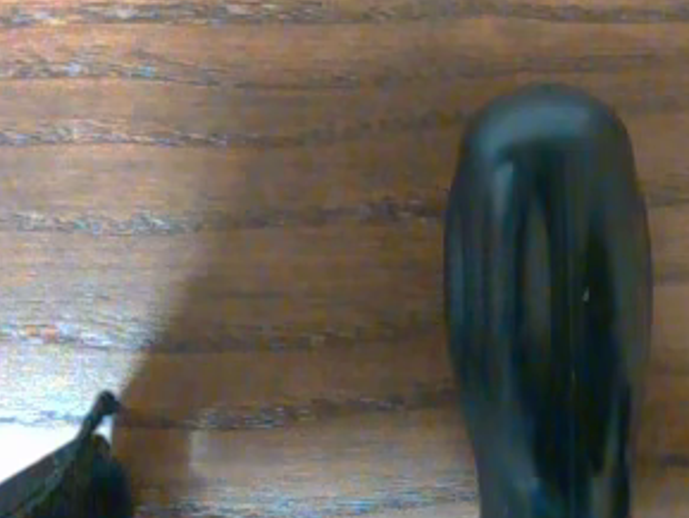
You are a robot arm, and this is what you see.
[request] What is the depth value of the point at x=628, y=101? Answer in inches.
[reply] 3.7
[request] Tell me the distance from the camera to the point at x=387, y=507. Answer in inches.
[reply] 4.0
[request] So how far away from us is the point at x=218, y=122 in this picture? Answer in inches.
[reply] 3.9
